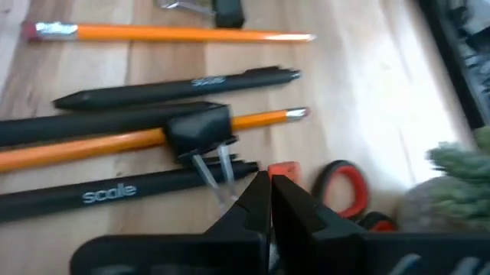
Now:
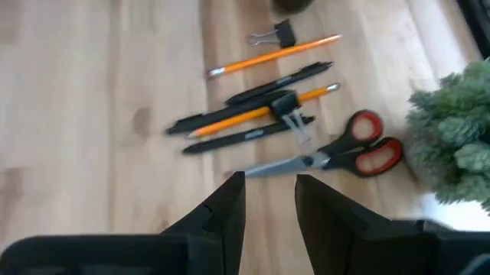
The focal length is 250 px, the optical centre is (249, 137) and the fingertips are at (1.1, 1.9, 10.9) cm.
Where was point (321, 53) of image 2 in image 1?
[282, 54]
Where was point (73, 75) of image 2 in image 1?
out of view
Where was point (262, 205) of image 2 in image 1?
out of view
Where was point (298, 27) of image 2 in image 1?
[250, 3]
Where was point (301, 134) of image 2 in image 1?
[226, 198]
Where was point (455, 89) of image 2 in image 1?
out of view
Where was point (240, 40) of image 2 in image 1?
out of view
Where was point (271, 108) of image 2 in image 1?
[169, 134]
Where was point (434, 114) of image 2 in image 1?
out of view
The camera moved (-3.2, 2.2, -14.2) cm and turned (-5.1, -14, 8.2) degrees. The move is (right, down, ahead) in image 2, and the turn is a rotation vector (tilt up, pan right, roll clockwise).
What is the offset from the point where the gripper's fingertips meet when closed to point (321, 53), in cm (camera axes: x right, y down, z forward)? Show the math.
In image 1: (282, 54)
Lens distortion: small
Without the rotation = (282, 54) rotated by (5.1, 14, -8.2) degrees = (334, 14)
Shift in y = 14 - 53 = -39 px
Pixels from centre = 14 - 137 = -123 px
Depth = (focal length * move down - pixels from centre * move ahead) / shift = (250 * 2.2 - (-123) * (-14.2)) / (-39) = (550 - 1746.6) / (-39) = -1196.6 / (-39) = 30.7 cm
Right of the camera = (x - centre x) * depth / focal length = (321 - 249) * 30.7 / 250 = 8.8 cm
Down from the camera = (y - centre y) * depth / focal length = (53 - 137) * 30.7 / 250 = -10.3 cm
From the fingertips = (right, down, depth) - fingertips = (8.8, -10.3, 30.7) - (1.1, 1.9, 10.9) = (7.7, -12.2, 19.8) cm
Would closing now pinch that exact spot? no
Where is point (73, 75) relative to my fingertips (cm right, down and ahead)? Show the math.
In image 1: out of view, so can't triangulate
Depth: about 24.5 cm
Right of the camera: about -17.5 cm
Down from the camera: about -6.2 cm
From the fingertips = (right, down, depth) - fingertips = (-17.5, -6.2, 24.5) - (1.1, 1.9, 10.9) = (-18.6, -8.1, 13.6) cm
Would closing now pinch that exact spot? no
